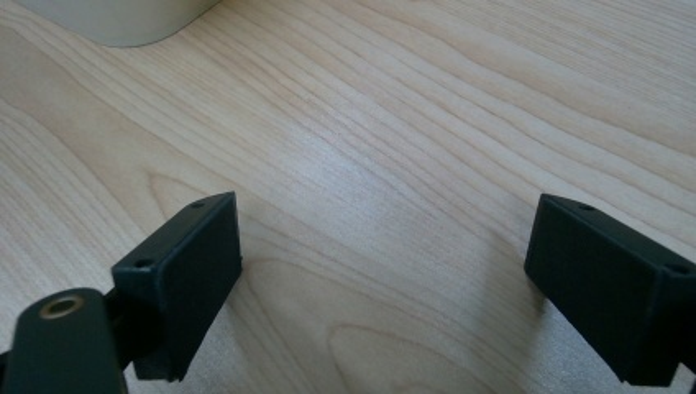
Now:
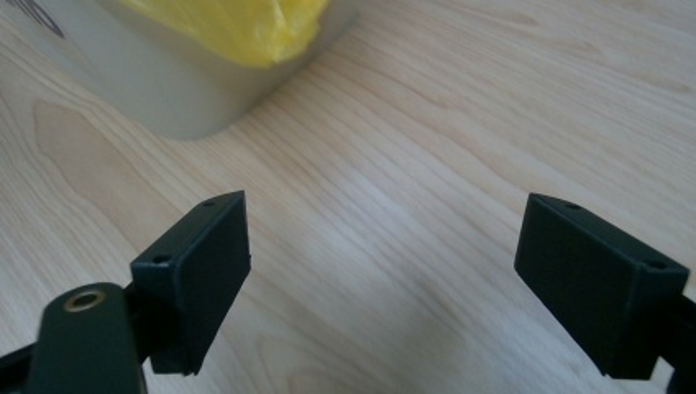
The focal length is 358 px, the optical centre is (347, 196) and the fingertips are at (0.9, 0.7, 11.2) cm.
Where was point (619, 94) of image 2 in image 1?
out of view
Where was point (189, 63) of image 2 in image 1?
out of view
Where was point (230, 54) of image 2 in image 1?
out of view
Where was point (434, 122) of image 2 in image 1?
[401, 14]
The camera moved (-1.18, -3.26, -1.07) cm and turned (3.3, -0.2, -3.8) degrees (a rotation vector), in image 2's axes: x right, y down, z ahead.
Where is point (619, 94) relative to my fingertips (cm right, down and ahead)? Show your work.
In image 1: out of view, so can't triangulate
Depth by eye: about 17.9 cm
Right of the camera: about 13.8 cm
Down from the camera: about -5.2 cm
Offset = (right, down, depth) - fingertips = (13.8, -5.2, 17.9) - (0.9, 0.7, 11.2) = (12.9, -5.9, 6.7) cm
Would closing now pinch that exact spot? no
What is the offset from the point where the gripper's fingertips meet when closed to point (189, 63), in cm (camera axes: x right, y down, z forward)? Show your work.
In image 1: out of view, so can't triangulate
Depth by eye: about 12.2 cm
Right of the camera = (x - centre x) * depth / focal length = (189 - 347) * 12.2 / 358 = -5.4 cm
Down from the camera = (y - centre y) * depth / focal length = (63 - 196) * 12.2 / 358 = -4.5 cm
Offset = (right, down, depth) - fingertips = (-5.4, -4.5, 12.2) - (0.9, 0.7, 11.2) = (-6.3, -5.2, 1.0) cm
Would closing now pinch that exact spot? no
